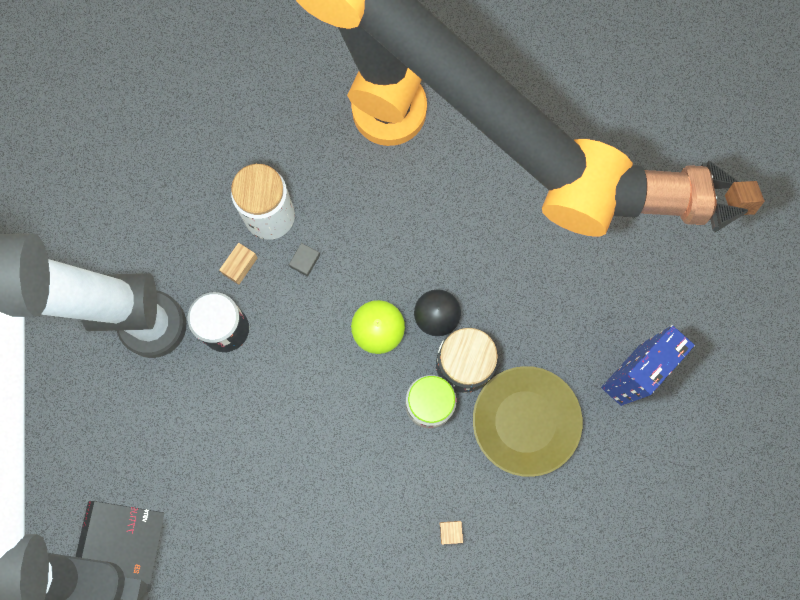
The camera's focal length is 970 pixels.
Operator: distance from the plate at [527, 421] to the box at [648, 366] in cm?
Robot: 23
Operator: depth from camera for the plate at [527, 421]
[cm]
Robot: 148
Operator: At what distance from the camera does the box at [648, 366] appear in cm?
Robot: 132
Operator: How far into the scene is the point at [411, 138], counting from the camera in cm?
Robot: 156
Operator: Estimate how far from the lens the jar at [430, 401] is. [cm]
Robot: 139
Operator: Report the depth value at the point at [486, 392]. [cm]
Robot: 147
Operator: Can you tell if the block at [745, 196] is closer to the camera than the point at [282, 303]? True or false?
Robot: True
